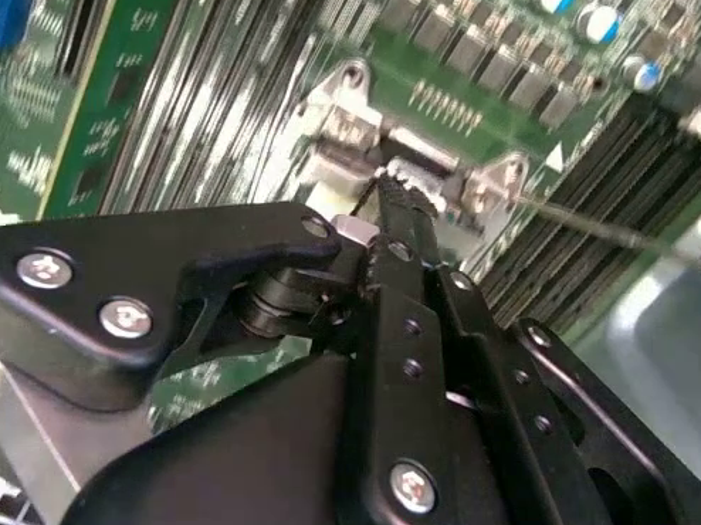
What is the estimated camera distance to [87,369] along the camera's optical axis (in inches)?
2.53

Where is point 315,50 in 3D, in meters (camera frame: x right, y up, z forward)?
(-0.009, 0.058, 0.152)

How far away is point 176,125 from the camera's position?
0.162m

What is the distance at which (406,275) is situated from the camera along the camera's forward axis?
0.115 metres

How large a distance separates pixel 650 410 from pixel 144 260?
0.156 m

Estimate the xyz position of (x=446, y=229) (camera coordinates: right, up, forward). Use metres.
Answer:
(0.029, 0.010, 0.170)

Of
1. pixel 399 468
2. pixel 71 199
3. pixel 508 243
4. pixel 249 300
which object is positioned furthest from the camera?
pixel 508 243

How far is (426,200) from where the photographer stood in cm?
16.0

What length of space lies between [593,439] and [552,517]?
0.129 ft

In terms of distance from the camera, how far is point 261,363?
0.707 ft

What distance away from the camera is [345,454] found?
0.226 ft

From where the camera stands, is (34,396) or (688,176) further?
(688,176)

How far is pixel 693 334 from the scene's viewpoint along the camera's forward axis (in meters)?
0.168

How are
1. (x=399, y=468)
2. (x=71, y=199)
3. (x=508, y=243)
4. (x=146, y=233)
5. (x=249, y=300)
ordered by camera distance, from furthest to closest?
1. (x=508, y=243)
2. (x=71, y=199)
3. (x=249, y=300)
4. (x=146, y=233)
5. (x=399, y=468)

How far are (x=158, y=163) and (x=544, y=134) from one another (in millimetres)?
115

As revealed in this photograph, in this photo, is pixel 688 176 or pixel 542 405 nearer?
pixel 542 405

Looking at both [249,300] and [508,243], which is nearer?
[249,300]

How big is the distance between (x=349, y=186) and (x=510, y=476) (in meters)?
0.104

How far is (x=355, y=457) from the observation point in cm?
6.6

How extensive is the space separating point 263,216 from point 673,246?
0.146 m

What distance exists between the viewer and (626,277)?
0.625 feet

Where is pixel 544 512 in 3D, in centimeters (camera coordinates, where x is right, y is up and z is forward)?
(2.4, -3.1, 6.9)

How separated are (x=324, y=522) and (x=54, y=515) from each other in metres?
0.030
